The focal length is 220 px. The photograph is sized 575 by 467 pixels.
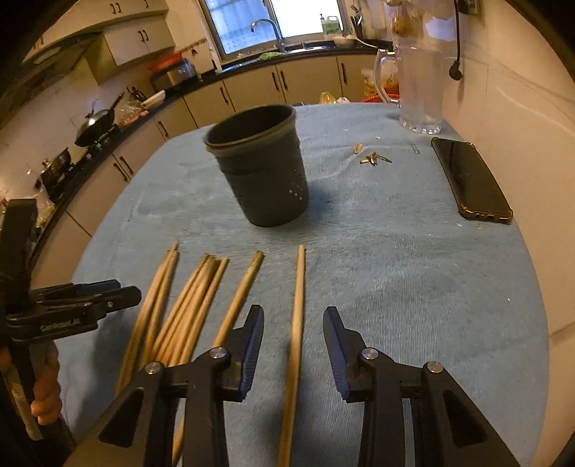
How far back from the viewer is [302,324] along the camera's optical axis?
0.159 metres

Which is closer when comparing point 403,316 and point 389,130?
point 403,316

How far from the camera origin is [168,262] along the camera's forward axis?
0.222 meters

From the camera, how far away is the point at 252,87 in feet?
3.622

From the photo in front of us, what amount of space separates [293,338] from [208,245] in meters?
0.137

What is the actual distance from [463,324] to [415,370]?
0.104 metres

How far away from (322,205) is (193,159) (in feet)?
0.951

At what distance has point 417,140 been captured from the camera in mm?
266

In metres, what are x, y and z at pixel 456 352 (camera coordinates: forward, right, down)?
(0.117, 0.122, 0.073)

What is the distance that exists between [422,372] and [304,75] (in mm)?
1452

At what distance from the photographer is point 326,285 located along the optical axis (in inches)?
6.83

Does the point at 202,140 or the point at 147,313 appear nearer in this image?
the point at 147,313

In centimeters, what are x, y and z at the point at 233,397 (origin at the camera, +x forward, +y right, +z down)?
(6.2, -2.0, 4.9)

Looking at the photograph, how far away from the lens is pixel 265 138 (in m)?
0.142

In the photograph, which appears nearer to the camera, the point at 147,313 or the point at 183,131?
the point at 147,313

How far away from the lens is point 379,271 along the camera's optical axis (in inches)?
6.70

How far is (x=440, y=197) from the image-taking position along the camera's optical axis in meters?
0.199

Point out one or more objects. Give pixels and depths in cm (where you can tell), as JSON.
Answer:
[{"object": "black phone", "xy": [471, 180], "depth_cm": 19.2}, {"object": "holder", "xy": [262, 169], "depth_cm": 16.4}, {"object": "clear glass pitcher", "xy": [417, 90]}]
